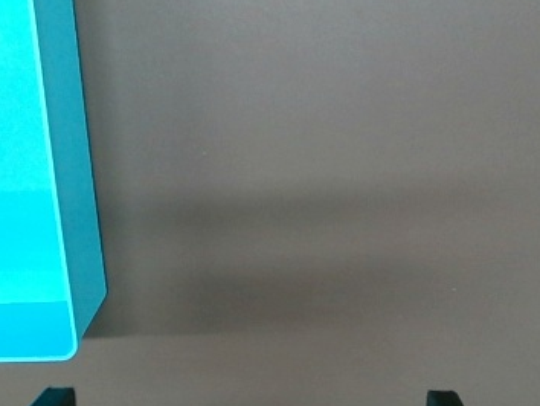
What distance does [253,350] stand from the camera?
0.587 m

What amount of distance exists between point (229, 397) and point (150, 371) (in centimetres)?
8.3

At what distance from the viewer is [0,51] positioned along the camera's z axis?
1.739ft

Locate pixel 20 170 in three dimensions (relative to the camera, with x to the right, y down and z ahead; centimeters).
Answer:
(-23.1, -3.1, 55.5)

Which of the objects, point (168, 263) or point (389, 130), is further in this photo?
point (168, 263)

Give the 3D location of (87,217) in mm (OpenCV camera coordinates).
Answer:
(-160, 12, 527)

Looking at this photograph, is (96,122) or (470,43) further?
(96,122)

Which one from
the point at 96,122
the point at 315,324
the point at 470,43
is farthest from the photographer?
the point at 315,324

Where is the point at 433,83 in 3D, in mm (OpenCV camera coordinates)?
(146, -107, 517)

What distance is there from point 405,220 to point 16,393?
0.425 m

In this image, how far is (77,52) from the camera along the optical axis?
1.703 ft

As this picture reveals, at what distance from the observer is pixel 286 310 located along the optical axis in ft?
1.886

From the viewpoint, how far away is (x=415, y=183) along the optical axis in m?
0.539

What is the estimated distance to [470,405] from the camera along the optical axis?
0.589 metres

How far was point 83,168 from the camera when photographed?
524 mm

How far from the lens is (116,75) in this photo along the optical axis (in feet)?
1.739

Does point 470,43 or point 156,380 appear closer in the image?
point 470,43

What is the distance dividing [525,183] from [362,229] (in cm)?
15.5

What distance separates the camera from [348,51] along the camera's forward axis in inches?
20.24

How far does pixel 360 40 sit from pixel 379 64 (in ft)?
0.088

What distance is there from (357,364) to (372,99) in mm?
257

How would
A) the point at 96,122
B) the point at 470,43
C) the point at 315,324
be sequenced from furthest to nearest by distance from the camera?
the point at 315,324
the point at 96,122
the point at 470,43
